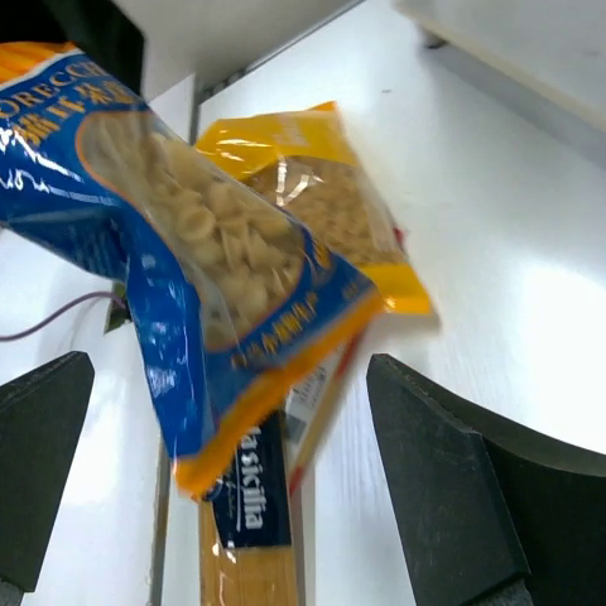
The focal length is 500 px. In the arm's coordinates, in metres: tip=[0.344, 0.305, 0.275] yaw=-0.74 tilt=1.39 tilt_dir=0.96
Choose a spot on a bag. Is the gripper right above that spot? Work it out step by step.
Bag: pixel (22, 129)
Where the gripper would land: (460, 471)
Gap right in the image ≈ -0.067 m
Gap up in the image ≈ 0.097 m
Image right, in the arm's axes = (cos(yaw), sin(yaw)) = (cos(-0.74), sin(-0.74)) = (0.738, -0.674)
Image up, in the arm's axes = (-sin(yaw), cos(yaw)) = (0.674, 0.738)
Move = gap right × image right + gap up × image up = -0.067 × (0.738, -0.674) + 0.097 × (0.674, 0.738) = (0.016, 0.117) m
New position = tip + move = (0.344, 0.305) + (0.016, 0.117) = (0.360, 0.422) m
Distance to move = √(0.016² + 0.117²) = 0.118 m
Lined up (within 0.02 m)? 0.118 ≥ 0.02, so no
